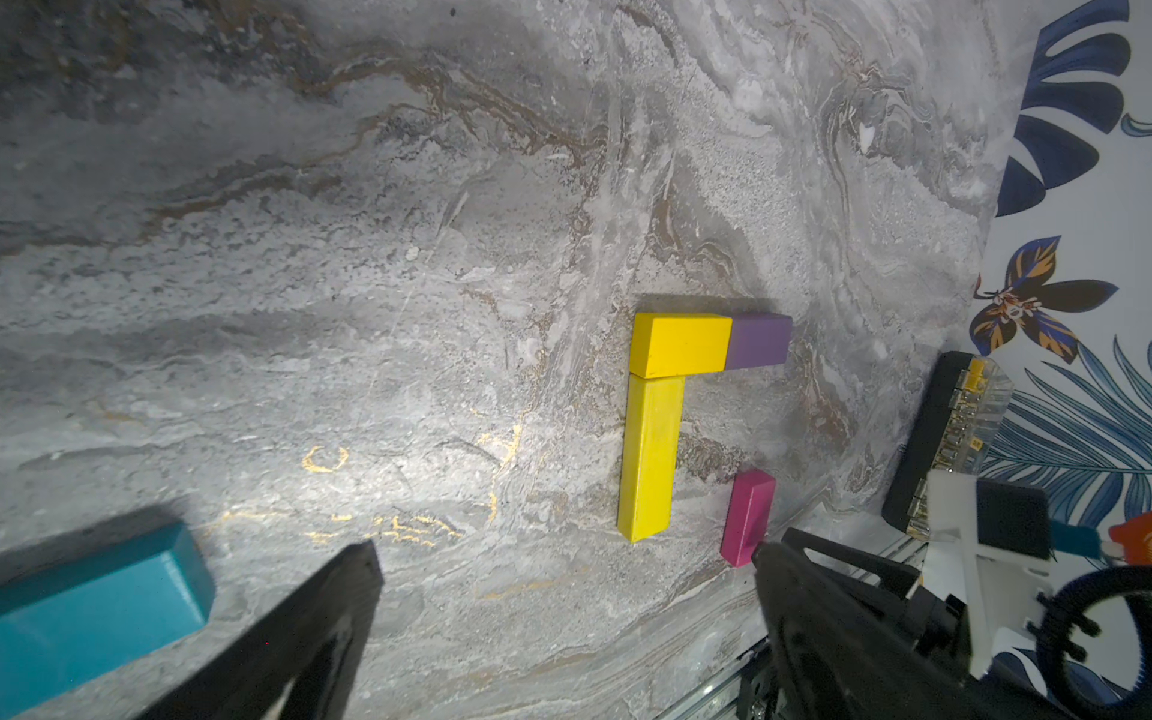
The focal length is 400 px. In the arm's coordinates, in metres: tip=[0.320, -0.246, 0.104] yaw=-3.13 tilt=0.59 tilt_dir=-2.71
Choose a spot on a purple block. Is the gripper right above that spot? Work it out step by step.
Purple block: at (762, 333)
Spot straight below the gripper: (454, 423)
Gap right in the image ≈ 0.182 m
Gap up in the image ≈ 0.017 m
Image right, in the arm's axes = (cos(yaw), sin(yaw)) = (cos(-3.13), sin(-3.13)) = (-1.000, -0.012)
Image up, in the arm's axes = (-sin(yaw), cos(yaw)) = (0.012, -1.000)
Move = gap right × image right + gap up × image up = 0.182 × (-1.000, -0.012) + 0.017 × (0.012, -1.000) = (-0.182, -0.019) m
Goal = tip + move = (0.320, -0.246) + (-0.182, -0.019) = (0.138, -0.265) m
Distance to move = √((-0.182)² + (-0.019)²) = 0.183 m
Lined up (within 0.02 m)? 0.183 ≥ 0.02, so no
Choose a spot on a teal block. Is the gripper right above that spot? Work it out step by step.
Teal block: at (98, 611)
Spot straight below the gripper: (454, 423)
Gap right in the image ≈ -0.106 m
Gap up in the image ≈ -0.024 m
Image right, in the arm's axes = (cos(yaw), sin(yaw)) = (cos(-3.13), sin(-3.13)) = (-1.000, -0.012)
Image up, in the arm's axes = (-sin(yaw), cos(yaw)) = (0.012, -1.000)
Move = gap right × image right + gap up × image up = -0.106 × (-1.000, -0.012) + (-0.024) × (0.012, -1.000) = (0.106, 0.025) m
Goal = tip + move = (0.320, -0.246) + (0.106, 0.025) = (0.426, -0.221) m
Distance to move = √(0.106² + 0.025²) = 0.109 m
Lined up (within 0.02 m)? 0.109 ≥ 0.02, so no
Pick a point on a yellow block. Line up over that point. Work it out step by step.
Yellow block: at (654, 396)
Spot straight below the gripper: (454, 423)
Gap right in the image ≈ 0.099 m
Gap up in the image ≈ -0.004 m
Image right, in the arm's axes = (cos(yaw), sin(yaw)) = (cos(-3.13), sin(-3.13)) = (-1.000, -0.012)
Image up, in the arm's axes = (-sin(yaw), cos(yaw)) = (0.012, -1.000)
Move = gap right × image right + gap up × image up = 0.099 × (-1.000, -0.012) + (-0.004) × (0.012, -1.000) = (-0.099, 0.003) m
Goal = tip + move = (0.320, -0.246) + (-0.099, 0.003) = (0.221, -0.243) m
Distance to move = √((-0.099)² + 0.003²) = 0.099 m
Lined up already (within 0.02 m)? 0.099 ≥ 0.02, so no
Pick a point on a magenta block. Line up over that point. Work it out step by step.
Magenta block: at (753, 488)
Spot straight below the gripper: (454, 423)
Gap right in the image ≈ 0.198 m
Gap up in the image ≈ -0.088 m
Image right, in the arm's axes = (cos(yaw), sin(yaw)) = (cos(-3.13), sin(-3.13)) = (-1.000, -0.012)
Image up, in the arm's axes = (-sin(yaw), cos(yaw)) = (0.012, -1.000)
Move = gap right × image right + gap up × image up = 0.198 × (-1.000, -0.012) + (-0.088) × (0.012, -1.000) = (-0.199, 0.086) m
Goal = tip + move = (0.320, -0.246) + (-0.199, 0.086) = (0.121, -0.160) m
Distance to move = √((-0.199)² + 0.086²) = 0.217 m
Lined up already (within 0.02 m)? 0.217 ≥ 0.02, so no
